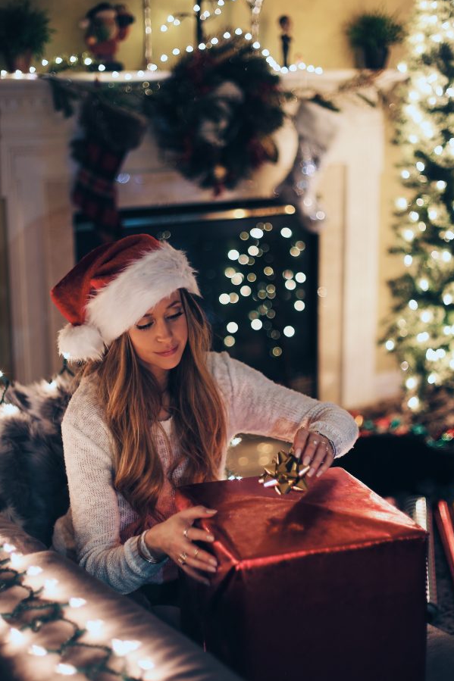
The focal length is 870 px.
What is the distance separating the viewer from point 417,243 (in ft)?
13.9

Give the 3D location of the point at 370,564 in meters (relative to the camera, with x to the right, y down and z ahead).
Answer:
(0.22, 0.35, 1.34)

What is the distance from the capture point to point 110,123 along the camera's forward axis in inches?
137

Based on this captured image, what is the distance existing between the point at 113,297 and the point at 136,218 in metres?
2.17

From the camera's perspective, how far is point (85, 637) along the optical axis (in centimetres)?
124

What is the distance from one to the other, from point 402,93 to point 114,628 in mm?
3592

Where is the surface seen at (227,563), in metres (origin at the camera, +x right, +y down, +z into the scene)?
(0.00, 0.33, 1.31)

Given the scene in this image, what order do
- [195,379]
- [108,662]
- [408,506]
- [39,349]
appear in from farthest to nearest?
[39,349] > [408,506] > [195,379] > [108,662]

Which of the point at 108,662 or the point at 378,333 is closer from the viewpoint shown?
the point at 108,662

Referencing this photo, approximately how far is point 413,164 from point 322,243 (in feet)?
2.05

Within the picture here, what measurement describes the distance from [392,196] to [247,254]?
3.18 feet

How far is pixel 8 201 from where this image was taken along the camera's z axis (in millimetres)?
3560

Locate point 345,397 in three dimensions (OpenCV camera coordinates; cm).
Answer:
(65, 31, 472)

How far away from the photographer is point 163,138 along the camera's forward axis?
3715 millimetres

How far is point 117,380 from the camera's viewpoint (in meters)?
1.83

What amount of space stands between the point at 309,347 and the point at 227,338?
0.55 m

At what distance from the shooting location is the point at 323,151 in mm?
3948

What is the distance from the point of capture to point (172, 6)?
12.5 ft

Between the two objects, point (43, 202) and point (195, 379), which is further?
point (43, 202)

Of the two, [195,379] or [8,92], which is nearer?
[195,379]

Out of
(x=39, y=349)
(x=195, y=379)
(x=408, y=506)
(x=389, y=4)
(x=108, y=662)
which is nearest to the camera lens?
(x=108, y=662)

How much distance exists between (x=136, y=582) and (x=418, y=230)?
2975mm

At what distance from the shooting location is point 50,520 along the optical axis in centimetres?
196
